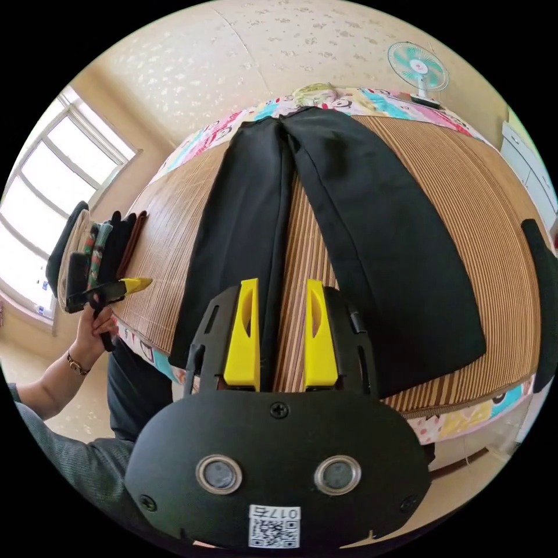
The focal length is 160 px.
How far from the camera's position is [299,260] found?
24.0 cm

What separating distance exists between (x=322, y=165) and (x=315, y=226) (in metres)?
0.162

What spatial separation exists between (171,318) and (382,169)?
53.5cm

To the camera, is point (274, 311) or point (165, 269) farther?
point (165, 269)

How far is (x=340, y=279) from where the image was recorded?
0.206m

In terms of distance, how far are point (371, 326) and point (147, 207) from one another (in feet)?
3.504

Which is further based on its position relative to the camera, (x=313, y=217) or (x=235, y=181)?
(x=235, y=181)

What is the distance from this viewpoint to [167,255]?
0.380 metres

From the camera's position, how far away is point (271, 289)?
0.229 metres

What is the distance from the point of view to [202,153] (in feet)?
2.090

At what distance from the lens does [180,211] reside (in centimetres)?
44.6

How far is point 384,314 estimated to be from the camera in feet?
0.566

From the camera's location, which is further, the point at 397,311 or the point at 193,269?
the point at 193,269

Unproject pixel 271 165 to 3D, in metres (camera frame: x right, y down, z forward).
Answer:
(-0.019, -0.291, 0.334)

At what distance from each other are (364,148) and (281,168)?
0.212 m

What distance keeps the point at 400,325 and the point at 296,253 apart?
176 millimetres

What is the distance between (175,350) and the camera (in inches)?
10.06

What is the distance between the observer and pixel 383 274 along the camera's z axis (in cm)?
18.8

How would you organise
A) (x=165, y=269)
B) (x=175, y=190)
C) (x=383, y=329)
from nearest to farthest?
(x=383, y=329), (x=165, y=269), (x=175, y=190)

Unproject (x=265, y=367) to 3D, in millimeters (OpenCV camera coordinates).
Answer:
(-17, 105, 195)

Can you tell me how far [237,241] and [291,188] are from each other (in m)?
0.154

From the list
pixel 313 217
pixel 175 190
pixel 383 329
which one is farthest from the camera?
pixel 175 190

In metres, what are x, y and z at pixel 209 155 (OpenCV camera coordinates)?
(-0.324, -0.604, 0.576)
